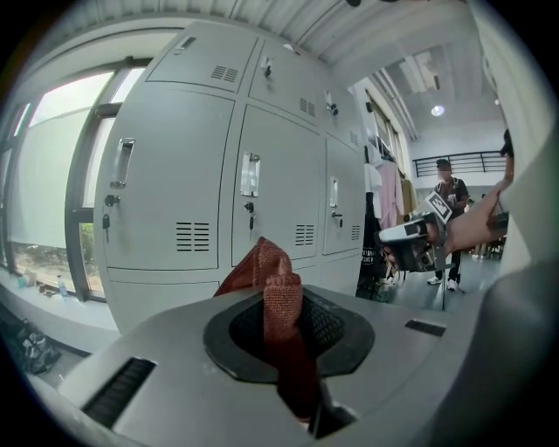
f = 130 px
Which is nearest the camera out of the point at [370, 165] and the cloth @ [279, 297]? the cloth @ [279, 297]
In terms of depth, which comes first from the camera: the point at [280, 107] or the point at [276, 322]? the point at [276, 322]
